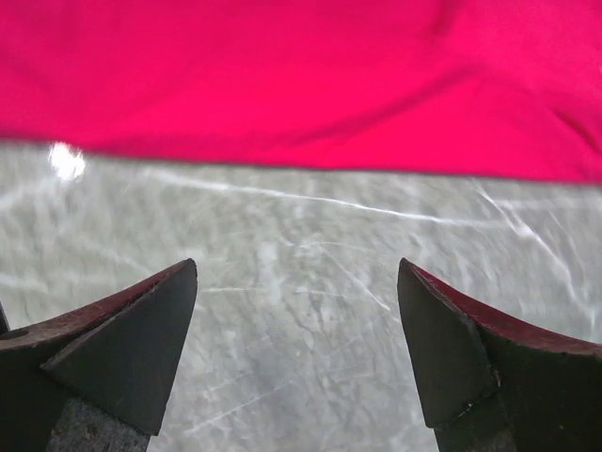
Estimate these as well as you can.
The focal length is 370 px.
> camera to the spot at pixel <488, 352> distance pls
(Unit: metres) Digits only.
0.072
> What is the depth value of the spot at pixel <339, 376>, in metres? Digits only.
0.310
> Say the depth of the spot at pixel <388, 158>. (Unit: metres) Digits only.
0.312
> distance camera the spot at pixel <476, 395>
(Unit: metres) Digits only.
0.078
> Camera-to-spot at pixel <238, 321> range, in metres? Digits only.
0.280
